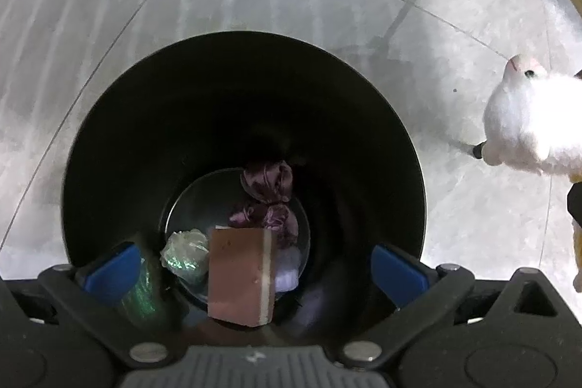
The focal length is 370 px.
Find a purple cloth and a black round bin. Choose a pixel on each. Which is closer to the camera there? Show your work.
Purple cloth: pixel (265, 181), depth ≈ 42.4 cm
Black round bin: pixel (366, 188), depth ≈ 28.4 cm
Compare the depths: 28.4 < 42.4
Answer: black round bin
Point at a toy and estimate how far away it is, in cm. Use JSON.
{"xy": [545, 122], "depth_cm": 13.3}
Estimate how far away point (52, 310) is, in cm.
7.7
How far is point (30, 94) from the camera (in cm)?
50.5
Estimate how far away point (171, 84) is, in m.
0.254
